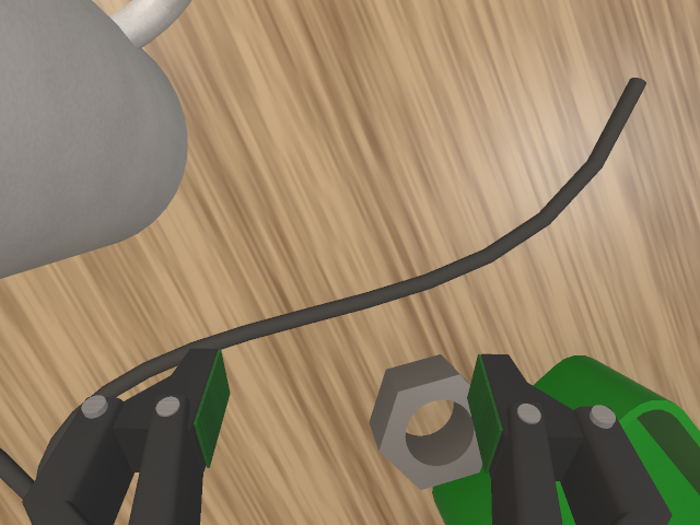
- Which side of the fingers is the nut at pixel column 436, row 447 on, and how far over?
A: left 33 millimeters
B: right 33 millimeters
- B
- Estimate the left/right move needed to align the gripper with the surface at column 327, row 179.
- left 9 millimeters
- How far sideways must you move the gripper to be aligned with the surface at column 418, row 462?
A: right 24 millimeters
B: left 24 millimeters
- A
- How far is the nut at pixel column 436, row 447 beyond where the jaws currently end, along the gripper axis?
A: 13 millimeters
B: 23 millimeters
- B
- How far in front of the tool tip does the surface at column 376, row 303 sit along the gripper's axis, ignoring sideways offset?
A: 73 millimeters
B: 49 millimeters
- B
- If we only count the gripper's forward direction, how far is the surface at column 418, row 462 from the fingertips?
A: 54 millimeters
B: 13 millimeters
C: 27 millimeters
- B
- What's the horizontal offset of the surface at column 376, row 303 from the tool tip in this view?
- right 9 millimeters
